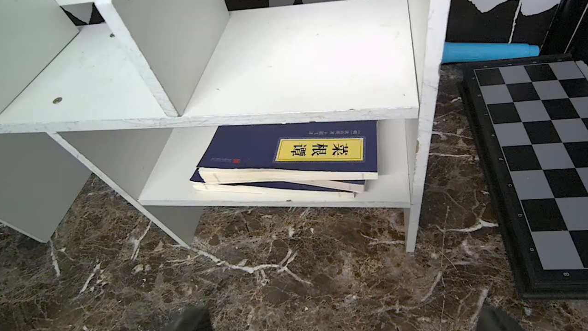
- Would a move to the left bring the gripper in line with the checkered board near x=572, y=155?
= No.
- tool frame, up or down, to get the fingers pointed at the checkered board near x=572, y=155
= down
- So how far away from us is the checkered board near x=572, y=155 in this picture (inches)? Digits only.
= 16.2
